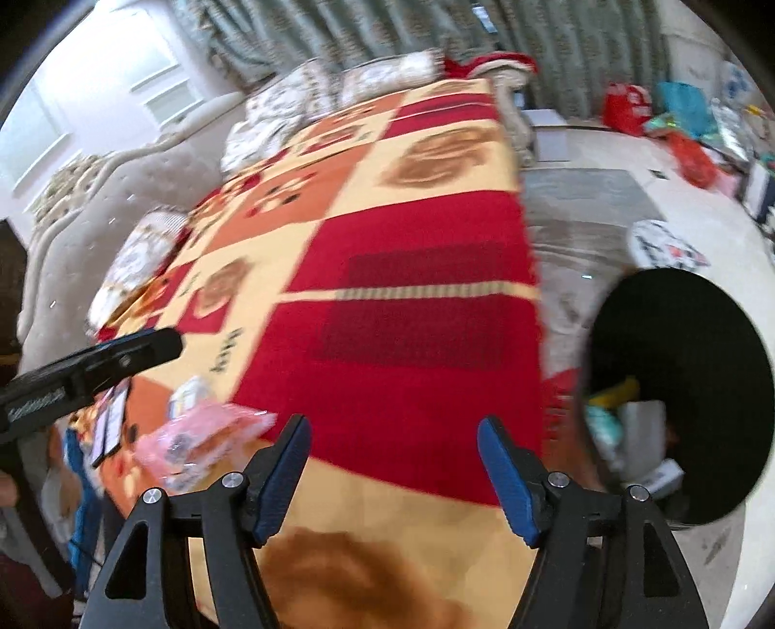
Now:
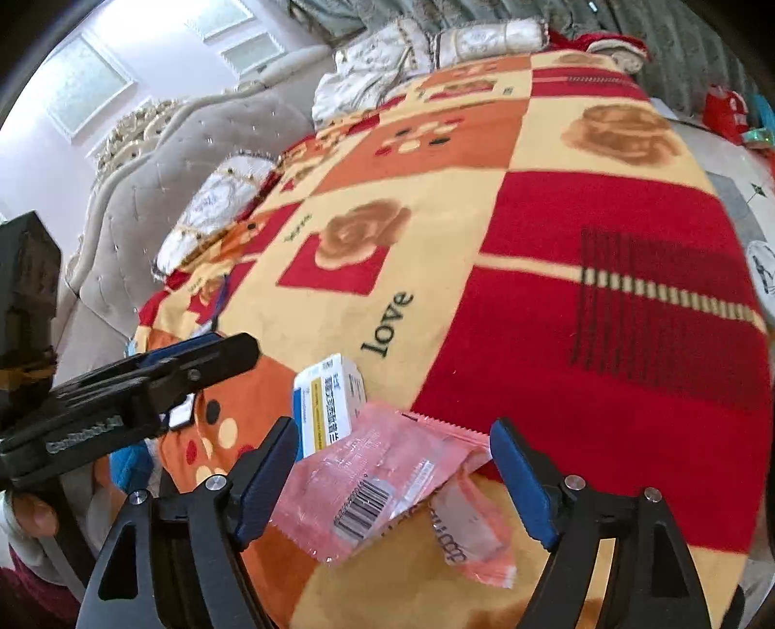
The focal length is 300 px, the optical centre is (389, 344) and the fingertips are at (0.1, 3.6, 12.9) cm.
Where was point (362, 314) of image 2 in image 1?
[214, 347]
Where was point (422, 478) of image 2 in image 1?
[218, 448]
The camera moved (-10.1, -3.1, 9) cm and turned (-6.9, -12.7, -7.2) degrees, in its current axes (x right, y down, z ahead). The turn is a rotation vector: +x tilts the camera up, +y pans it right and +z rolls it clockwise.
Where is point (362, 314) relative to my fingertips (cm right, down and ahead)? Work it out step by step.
Same point in image 1: (214, 347)
Lens distortion: too large to triangulate
Depth by eye ≈ 23.6 cm
Right of the camera = (x − centre x) × depth ÷ focal length = (362 − 389) × 23.6 ÷ 300 = -2.1 cm
Down from the camera = (y − centre y) × depth ÷ focal length = (314 − 344) × 23.6 ÷ 300 = -2.4 cm
Offset = (right, down, depth) − fingertips = (-2.1, -2.4, 23.6) − (0.1, 3.6, 12.9) = (-2.2, -6.0, 10.7) cm
Between the fingers? no
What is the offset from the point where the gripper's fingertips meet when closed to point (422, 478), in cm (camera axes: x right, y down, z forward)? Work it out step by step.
Same point in image 1: (218, 448)
Lens distortion: too large to triangulate
Depth by eye ≈ 11.2 cm
Right of the camera ≈ 1.3 cm
Down from the camera ≈ 5.4 cm
Offset = (right, down, depth) − fingertips = (1.3, 5.4, 11.2) − (0.1, 3.6, 12.9) = (1.2, 1.8, -1.7) cm
Between the fingers? maybe
